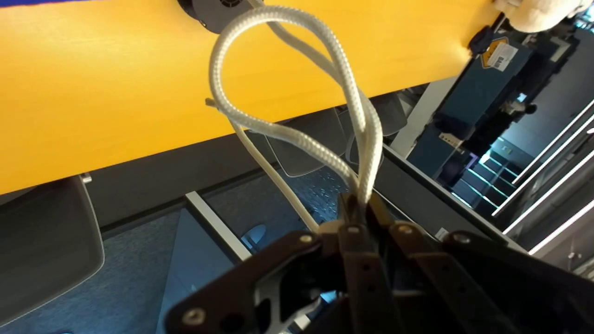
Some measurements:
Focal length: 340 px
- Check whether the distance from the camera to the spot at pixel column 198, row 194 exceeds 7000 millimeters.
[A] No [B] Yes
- [A]
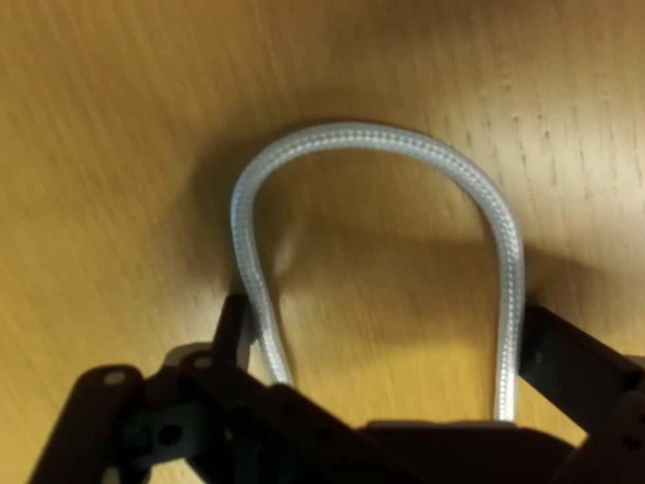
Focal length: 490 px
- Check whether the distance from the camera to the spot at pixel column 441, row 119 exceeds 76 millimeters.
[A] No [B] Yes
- [B]
